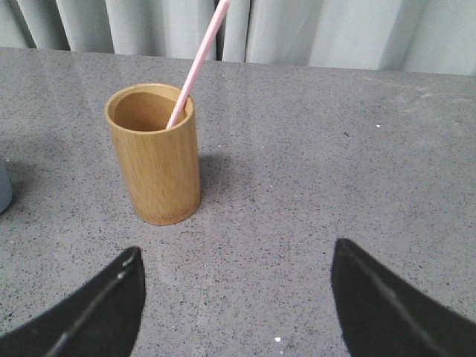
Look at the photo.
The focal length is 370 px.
Query: Where does the thin pink chopstick at column 219, row 15 sit, left or right, with respect to the gripper?
A: left
B: right
Result: A
Query: From the tips of the fingers, how far forward along the approach axis is the thin pink chopstick at column 219, row 15?
A: 11.8 cm
B: 23.5 cm
Result: B
Query: wrist camera vertical offset from the gripper's centerline to the thin pink chopstick at column 219, row 15
A: up 8.4 cm
B: down 8.4 cm
Result: A
